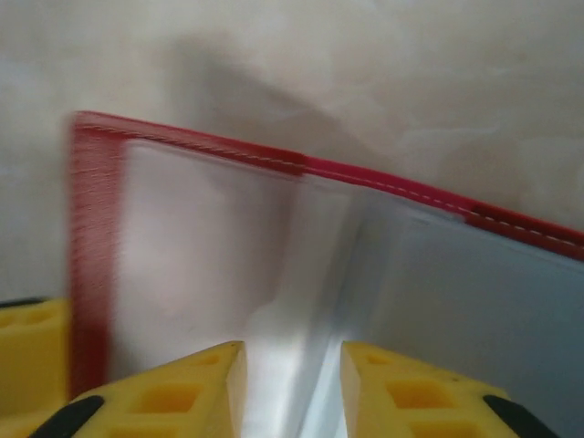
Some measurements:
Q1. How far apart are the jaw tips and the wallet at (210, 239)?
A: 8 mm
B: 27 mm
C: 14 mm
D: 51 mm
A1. D

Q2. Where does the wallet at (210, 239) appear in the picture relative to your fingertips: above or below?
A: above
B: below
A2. A

